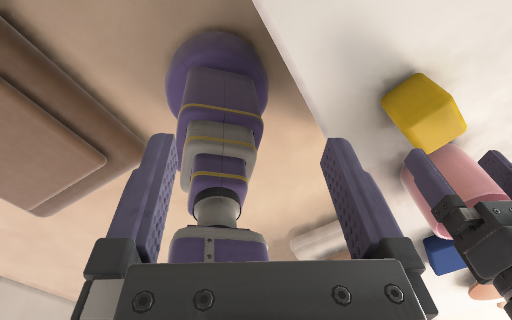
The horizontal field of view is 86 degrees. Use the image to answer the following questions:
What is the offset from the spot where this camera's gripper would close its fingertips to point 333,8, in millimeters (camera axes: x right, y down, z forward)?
(71, -129, 115)

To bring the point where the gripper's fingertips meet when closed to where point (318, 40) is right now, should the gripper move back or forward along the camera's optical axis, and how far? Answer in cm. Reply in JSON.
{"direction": "forward", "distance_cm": 13.2}

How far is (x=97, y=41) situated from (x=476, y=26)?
1.243 metres

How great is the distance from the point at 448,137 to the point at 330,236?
1754 mm

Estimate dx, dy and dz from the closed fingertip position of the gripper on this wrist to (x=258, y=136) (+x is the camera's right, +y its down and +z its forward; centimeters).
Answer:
(1.0, -6.8, 72.6)

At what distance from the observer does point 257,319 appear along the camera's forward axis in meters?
0.059

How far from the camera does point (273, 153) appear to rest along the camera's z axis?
1.581 metres

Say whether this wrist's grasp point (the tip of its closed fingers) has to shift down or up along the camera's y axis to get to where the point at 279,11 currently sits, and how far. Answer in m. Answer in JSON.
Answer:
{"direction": "up", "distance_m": 0.125}

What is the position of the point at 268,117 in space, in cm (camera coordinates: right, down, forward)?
(6.4, -21.8, 142.0)

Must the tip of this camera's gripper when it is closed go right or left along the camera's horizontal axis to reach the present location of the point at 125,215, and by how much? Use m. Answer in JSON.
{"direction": "left", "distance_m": 0.039}

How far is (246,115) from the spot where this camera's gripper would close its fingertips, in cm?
70.6

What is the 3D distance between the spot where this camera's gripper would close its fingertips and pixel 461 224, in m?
0.164

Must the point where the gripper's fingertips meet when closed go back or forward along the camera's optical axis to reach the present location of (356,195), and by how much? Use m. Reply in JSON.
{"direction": "back", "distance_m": 0.028}

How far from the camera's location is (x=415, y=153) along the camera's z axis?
23.7cm

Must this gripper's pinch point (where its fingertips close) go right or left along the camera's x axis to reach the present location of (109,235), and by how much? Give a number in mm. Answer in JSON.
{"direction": "left", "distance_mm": 41}

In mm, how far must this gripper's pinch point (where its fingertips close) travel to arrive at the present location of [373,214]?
60

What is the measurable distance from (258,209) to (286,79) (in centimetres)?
94.3

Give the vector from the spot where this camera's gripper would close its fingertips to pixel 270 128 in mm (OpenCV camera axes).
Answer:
(79, -162, 1336)

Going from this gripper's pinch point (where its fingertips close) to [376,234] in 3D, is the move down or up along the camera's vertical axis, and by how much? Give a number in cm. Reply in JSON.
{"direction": "down", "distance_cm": 2.9}

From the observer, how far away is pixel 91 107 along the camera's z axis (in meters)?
1.186
